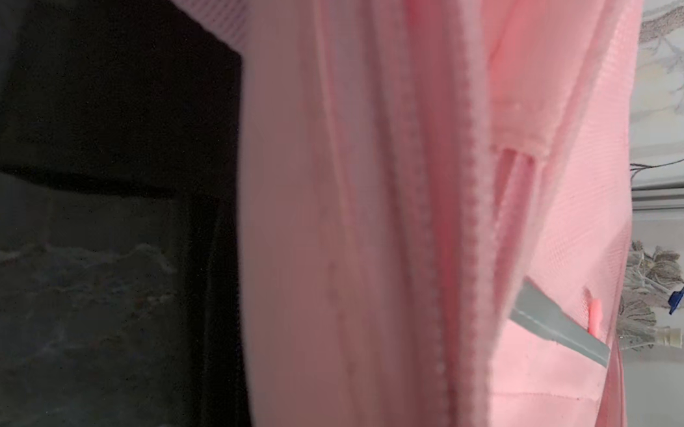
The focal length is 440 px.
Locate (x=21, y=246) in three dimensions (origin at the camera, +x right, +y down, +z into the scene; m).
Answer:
(-0.069, 0.007, 0.108)

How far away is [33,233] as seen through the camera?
0.11 metres

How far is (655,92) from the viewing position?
0.53 meters

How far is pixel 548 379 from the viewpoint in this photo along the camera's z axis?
149 millimetres

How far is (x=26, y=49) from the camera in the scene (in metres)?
0.11

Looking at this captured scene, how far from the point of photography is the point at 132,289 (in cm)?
12.5

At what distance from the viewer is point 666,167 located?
0.67 m

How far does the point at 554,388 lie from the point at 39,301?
0.522 feet

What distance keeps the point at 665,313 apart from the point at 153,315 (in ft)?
2.68

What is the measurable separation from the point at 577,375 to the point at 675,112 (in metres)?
0.57

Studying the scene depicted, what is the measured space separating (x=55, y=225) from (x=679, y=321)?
845 millimetres

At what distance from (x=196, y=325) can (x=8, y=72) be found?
7.4 cm

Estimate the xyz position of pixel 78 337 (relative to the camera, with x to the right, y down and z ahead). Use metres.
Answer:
(-0.062, 0.028, 0.116)

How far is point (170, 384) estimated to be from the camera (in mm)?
132

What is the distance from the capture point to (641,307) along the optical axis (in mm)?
691

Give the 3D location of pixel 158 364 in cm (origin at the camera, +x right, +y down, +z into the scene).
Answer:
(-4.9, 3.9, 13.0)

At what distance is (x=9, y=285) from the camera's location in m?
0.11
